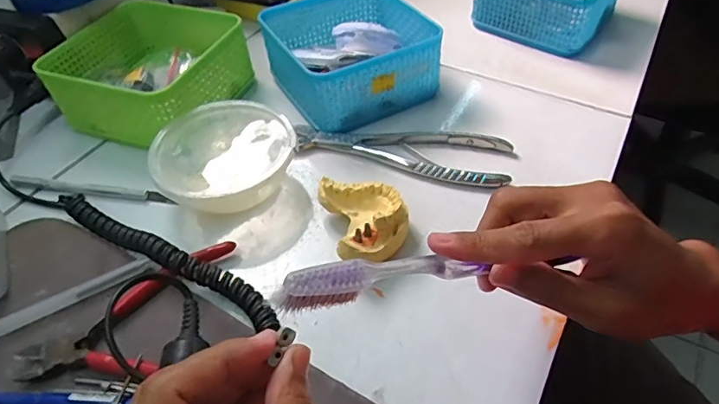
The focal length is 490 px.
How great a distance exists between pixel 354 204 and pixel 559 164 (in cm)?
17.8

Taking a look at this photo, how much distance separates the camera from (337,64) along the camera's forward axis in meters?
0.42

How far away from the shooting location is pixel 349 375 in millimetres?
294

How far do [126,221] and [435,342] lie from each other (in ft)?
0.82

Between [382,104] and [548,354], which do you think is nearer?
[548,354]

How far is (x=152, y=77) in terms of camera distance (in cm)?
46.4

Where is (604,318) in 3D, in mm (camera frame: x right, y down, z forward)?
(122, 58, 238)

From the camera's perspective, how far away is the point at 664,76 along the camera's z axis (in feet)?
3.16

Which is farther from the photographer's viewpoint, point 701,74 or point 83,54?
point 701,74

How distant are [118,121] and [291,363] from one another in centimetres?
30.3

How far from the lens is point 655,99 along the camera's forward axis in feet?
3.34

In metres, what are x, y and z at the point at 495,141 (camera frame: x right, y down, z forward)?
(0.114, -0.050, 0.403)

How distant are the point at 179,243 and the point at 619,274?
0.31 m

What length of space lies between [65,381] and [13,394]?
0.078 ft

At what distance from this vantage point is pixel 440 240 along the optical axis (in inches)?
8.77

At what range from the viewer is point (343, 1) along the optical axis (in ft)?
1.60

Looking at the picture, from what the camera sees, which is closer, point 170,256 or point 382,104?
point 170,256

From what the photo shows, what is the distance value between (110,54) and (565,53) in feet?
1.46

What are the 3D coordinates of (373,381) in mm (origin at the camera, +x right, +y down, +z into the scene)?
(9, 104, 289)

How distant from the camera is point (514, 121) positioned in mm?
433

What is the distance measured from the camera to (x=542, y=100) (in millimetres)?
447

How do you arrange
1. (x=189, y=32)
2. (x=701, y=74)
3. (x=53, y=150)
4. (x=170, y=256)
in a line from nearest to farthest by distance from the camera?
(x=170, y=256) → (x=53, y=150) → (x=189, y=32) → (x=701, y=74)

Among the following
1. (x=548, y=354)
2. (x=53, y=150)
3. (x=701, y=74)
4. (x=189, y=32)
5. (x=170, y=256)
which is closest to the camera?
(x=548, y=354)
